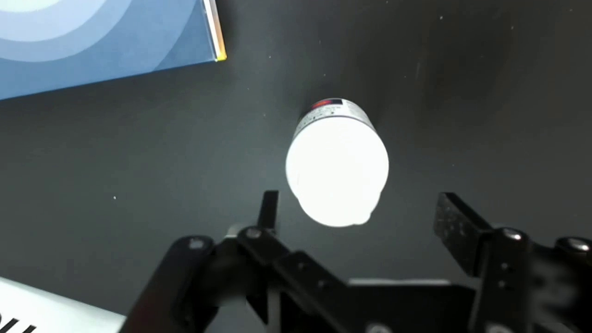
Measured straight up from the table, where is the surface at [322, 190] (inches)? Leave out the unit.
3.6

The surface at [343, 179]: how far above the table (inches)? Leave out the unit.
3.6

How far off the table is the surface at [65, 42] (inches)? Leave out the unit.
1.8

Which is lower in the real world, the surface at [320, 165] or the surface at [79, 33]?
surface at [79, 33]

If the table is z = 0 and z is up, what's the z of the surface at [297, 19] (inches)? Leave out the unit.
0.0

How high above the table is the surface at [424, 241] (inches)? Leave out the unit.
0.0

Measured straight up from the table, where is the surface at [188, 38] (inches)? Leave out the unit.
1.8

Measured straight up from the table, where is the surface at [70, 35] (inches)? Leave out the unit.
1.7

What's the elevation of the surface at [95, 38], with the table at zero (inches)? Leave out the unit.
1.7

